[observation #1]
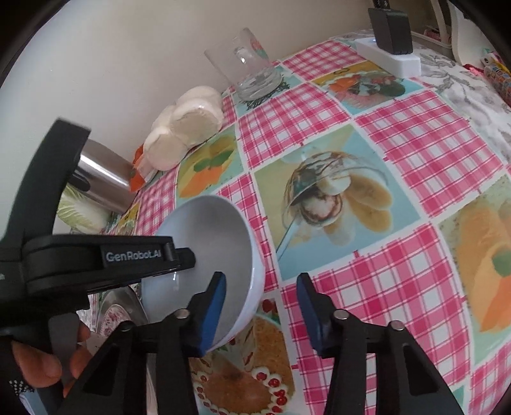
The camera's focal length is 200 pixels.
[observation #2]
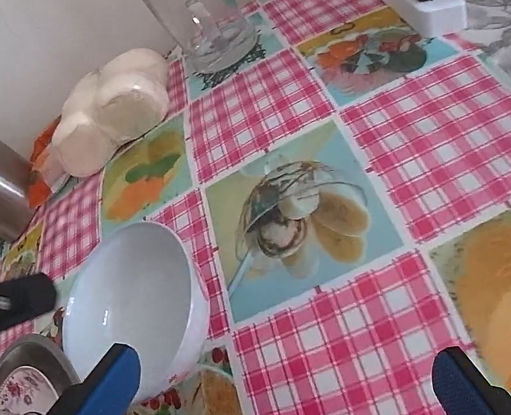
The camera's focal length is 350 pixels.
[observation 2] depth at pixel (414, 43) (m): 0.26
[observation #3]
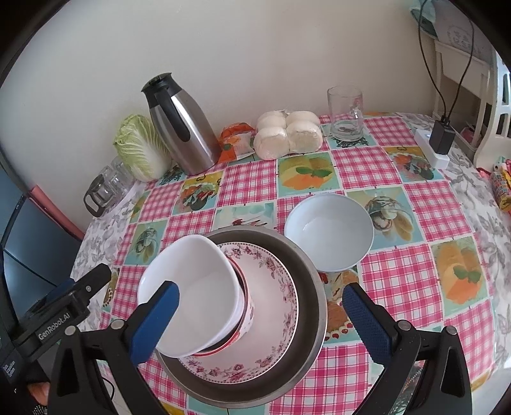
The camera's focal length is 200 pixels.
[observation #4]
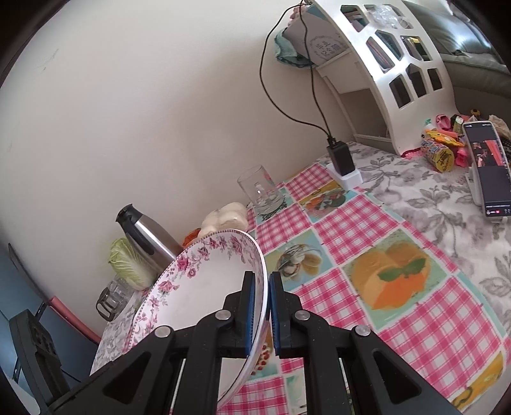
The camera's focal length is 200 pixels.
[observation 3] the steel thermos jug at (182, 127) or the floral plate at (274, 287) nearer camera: floral plate
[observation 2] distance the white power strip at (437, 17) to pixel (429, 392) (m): 0.28
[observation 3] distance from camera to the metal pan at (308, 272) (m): 0.20
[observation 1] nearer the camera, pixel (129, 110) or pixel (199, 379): pixel (199, 379)
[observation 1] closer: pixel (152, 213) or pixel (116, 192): pixel (152, 213)
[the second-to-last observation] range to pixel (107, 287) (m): 0.36
